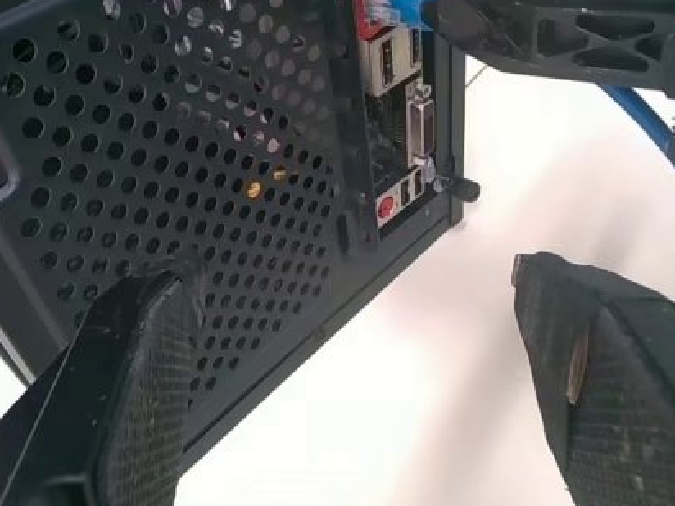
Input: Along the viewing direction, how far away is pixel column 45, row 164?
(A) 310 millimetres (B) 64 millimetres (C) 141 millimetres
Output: C
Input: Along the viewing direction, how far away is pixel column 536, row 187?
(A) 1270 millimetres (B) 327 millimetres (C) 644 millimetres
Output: B
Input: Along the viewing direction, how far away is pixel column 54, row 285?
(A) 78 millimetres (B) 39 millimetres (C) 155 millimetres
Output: C
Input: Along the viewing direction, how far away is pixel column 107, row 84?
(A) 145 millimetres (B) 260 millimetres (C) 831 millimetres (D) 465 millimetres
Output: A
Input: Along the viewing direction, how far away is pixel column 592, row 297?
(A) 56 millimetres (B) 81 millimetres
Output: B
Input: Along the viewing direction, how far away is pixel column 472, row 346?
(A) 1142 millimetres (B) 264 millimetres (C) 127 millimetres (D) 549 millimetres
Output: B
